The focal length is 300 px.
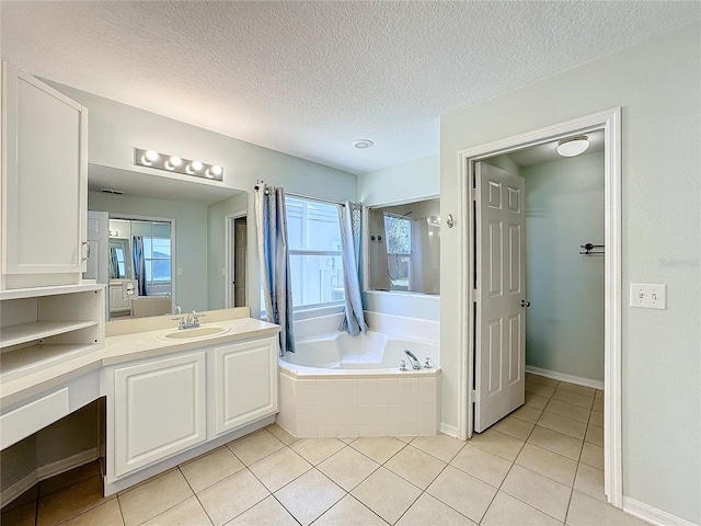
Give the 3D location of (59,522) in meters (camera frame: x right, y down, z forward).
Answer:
(-1.43, 1.28, 1.49)

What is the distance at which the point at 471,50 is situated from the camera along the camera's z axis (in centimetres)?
154

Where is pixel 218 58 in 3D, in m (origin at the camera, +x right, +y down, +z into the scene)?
(-0.70, -1.08, 1.59)

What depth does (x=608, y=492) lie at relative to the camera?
159 cm

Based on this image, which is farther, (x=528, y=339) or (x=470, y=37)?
(x=528, y=339)

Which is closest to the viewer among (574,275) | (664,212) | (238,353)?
(664,212)

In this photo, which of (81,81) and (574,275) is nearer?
(81,81)

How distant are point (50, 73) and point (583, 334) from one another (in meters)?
4.74

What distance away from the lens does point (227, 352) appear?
2.07 m

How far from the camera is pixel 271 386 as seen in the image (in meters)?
2.30

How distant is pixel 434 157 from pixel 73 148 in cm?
280

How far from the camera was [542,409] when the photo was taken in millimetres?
2623

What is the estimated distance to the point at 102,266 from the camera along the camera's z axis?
2.01 metres

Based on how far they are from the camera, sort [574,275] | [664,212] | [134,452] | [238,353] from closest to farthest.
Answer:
[664,212] → [134,452] → [238,353] → [574,275]

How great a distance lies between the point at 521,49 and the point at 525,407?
2695 millimetres

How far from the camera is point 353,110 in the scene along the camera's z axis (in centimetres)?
215

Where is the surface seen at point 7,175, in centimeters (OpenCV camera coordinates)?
(-142, -36, 125)

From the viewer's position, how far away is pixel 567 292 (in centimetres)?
325

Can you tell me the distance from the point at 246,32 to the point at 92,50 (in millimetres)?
830

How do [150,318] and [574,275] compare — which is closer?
[150,318]

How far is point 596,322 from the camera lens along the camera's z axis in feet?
10.1

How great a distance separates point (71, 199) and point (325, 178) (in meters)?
2.25

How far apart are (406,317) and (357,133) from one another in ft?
6.48
